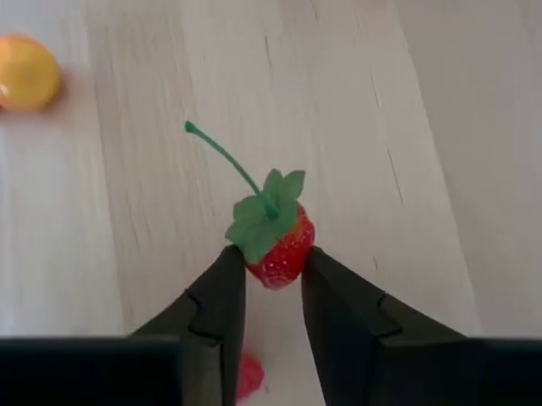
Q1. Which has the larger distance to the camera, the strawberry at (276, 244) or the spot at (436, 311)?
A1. spot at (436, 311)

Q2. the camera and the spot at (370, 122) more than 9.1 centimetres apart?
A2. yes

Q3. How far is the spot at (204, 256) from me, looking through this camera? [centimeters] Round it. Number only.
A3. 15

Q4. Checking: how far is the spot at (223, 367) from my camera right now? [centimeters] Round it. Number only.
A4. 6

